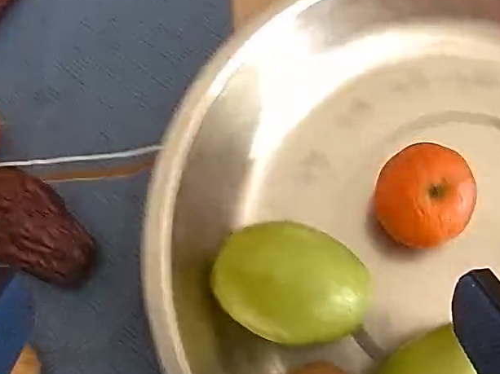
Question: Does hugging the right side of the frame give more or less clearance from the silver plate at 488,61 than hugging the left side?
1) less
2) more
Answer: 1) less

Question: Supposing the image were spun a quarter turn four times, would the green fruit at 294,285 lie to the right or left of the wrinkled dark date at 22,223?
1) left
2) right
Answer: 2) right

Question: Which direction, left or right from the camera's perspective, does the green fruit at 294,285 travel if someone pushes it directly away from the wrinkled dark date at 22,223?
1) right
2) left
Answer: 1) right

Question: After mirroring the image left-to-right, which would appear higher, the green fruit at 294,285 or the wrinkled dark date at 22,223?
1) the green fruit
2) the wrinkled dark date
Answer: 2) the wrinkled dark date

Question: After exchanging the two side halves of this picture, would the right half contain the part of the silver plate at 488,61?
1) no
2) yes
Answer: 1) no

Question: If a waterline drawn on the image rose steadily from its bottom edge, which of the green fruit at 294,285 or the wrinkled dark date at 22,223 would it reach first?
1) the green fruit
2) the wrinkled dark date
Answer: 1) the green fruit

